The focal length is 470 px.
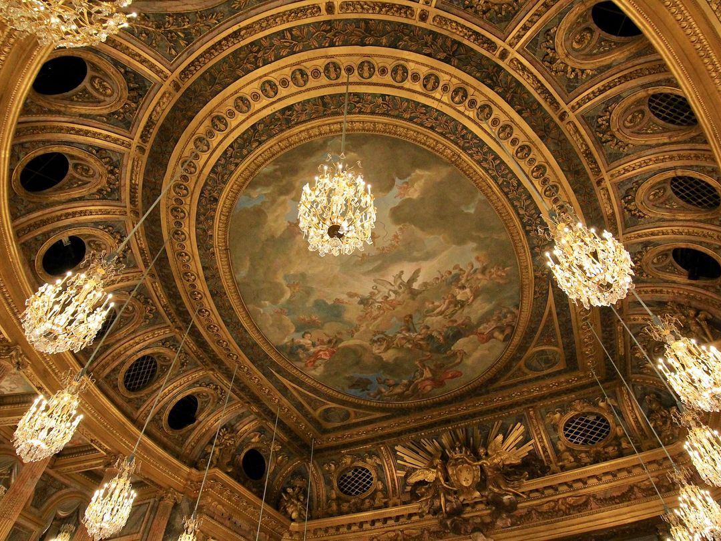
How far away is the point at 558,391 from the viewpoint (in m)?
12.8

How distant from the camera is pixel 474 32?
8011 millimetres

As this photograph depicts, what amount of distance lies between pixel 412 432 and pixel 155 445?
7.09 meters

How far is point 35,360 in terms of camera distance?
9058 millimetres

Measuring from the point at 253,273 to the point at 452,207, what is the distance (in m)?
4.98

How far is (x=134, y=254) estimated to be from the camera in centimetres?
990

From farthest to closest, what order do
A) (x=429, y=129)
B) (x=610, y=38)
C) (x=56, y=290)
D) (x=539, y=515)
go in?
(x=539, y=515) > (x=429, y=129) > (x=610, y=38) > (x=56, y=290)

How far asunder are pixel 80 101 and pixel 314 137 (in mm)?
4222

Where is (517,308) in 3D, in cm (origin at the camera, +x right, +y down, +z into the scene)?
(396, 97, 1194)

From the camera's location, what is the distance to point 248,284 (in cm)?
1161

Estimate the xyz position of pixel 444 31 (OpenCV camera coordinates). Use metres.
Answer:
(1.43, -4.09, 8.09)

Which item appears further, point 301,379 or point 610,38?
point 301,379

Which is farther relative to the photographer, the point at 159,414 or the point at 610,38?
the point at 159,414

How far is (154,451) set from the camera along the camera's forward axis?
37.3 feet

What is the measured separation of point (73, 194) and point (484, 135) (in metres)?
7.90

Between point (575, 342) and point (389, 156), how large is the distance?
6653 mm

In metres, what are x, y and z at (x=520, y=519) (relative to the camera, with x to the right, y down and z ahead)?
(3.98, 6.21, 11.80)

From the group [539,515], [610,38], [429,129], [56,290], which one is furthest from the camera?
[539,515]

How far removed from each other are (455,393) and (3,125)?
11826 millimetres

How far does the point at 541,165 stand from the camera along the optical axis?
9.27m

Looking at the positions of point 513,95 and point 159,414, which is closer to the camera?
point 513,95

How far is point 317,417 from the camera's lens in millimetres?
14243

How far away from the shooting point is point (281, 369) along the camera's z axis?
42.5 ft
